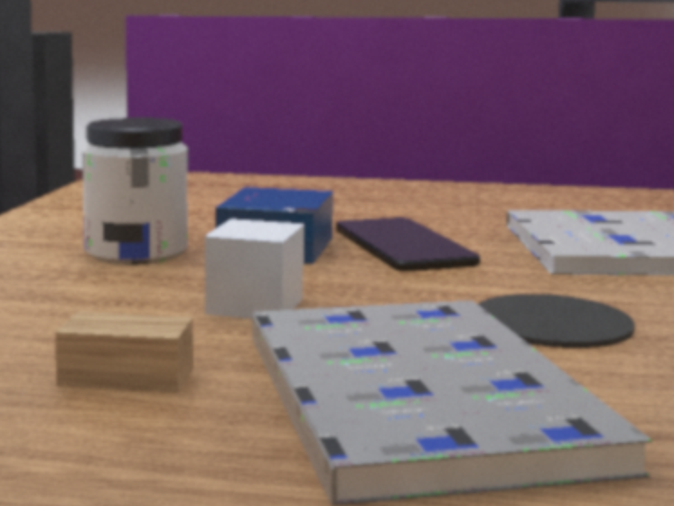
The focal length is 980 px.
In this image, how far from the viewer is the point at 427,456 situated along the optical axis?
392mm

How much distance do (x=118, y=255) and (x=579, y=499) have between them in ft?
1.335

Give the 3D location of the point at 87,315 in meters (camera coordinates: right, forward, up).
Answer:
(-0.129, 0.510, -0.032)

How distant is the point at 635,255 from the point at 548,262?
0.059 meters

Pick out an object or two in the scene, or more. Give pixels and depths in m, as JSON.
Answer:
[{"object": "cube", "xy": [253, 268], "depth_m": 0.592}, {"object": "book", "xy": [436, 403], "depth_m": 0.441}, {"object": "coaster", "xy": [561, 320], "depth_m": 0.597}]

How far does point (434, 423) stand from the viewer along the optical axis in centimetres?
42.1

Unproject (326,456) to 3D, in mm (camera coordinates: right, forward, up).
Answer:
(-5, 391, -78)

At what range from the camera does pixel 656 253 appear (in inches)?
28.32

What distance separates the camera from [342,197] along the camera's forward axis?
0.974 metres

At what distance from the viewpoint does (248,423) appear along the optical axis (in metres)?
0.454

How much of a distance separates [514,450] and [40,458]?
19.3 cm

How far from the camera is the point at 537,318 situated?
599mm

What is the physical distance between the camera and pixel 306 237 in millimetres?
718

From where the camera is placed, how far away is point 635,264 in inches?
28.11
